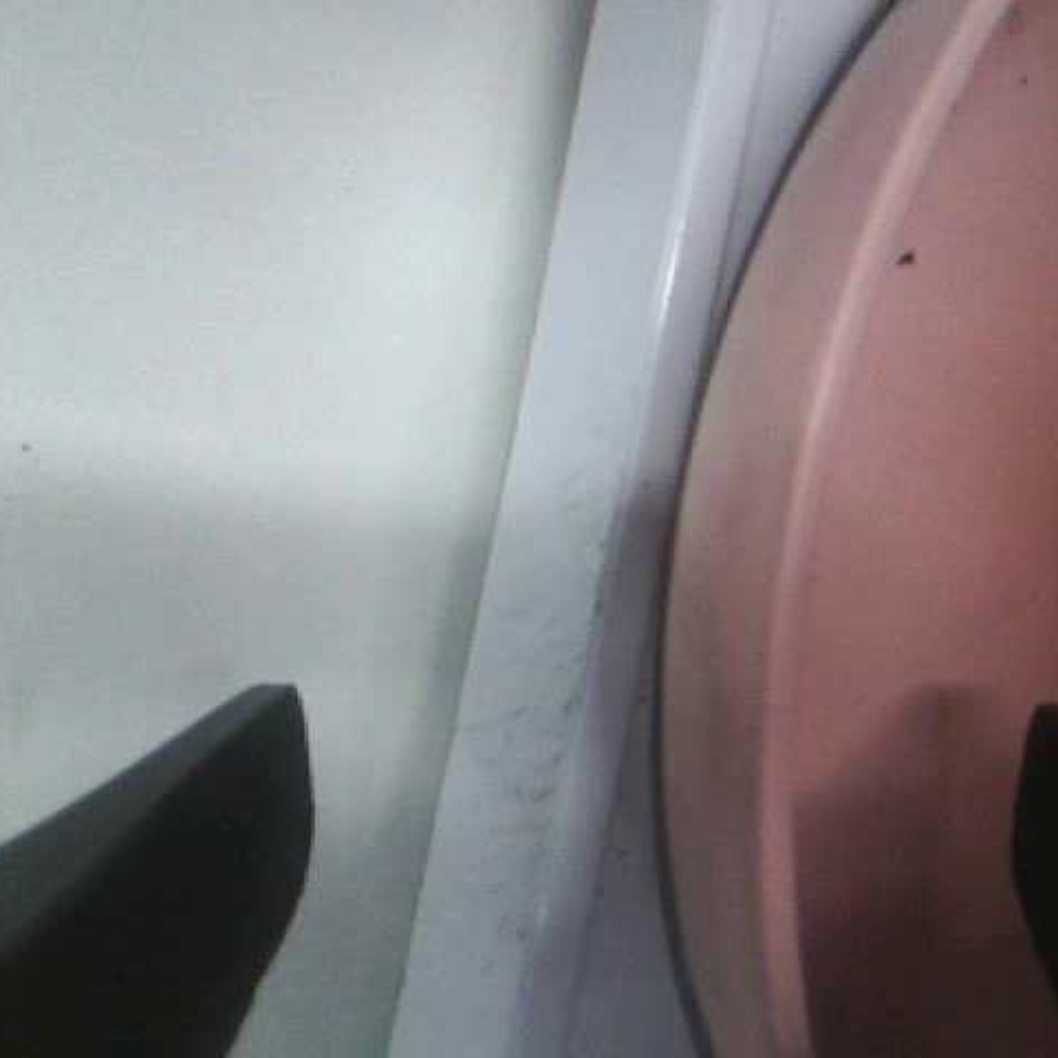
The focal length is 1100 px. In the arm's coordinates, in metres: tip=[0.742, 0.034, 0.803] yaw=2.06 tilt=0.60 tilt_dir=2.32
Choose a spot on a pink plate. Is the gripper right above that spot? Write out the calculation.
Pink plate: at (1015, 170)
Going straight down, the gripper lands at: (666, 769)
Offset right in the image ≈ 0.052 m
Offset up in the image ≈ 0.065 m
Image right, in the arm's axes = (cos(yaw), sin(yaw)) = (cos(2.06), sin(2.06)) = (-0.470, 0.883)
Image up, in the arm's axes = (-sin(yaw), cos(yaw)) = (-0.883, -0.470)
Move = offset right × image right + offset up × image up = 0.052 × (-0.470, 0.883) + 0.065 × (-0.883, -0.470) = (-0.082, 0.015) m
Target = tip + move = (0.742, 0.034) + (-0.082, 0.015) = (0.660, 0.049) m
Length of the move = √((-0.082)² + 0.015²) = 0.083 m
Lined up (within 0.02 m)? 0.083 ≥ 0.02, so no
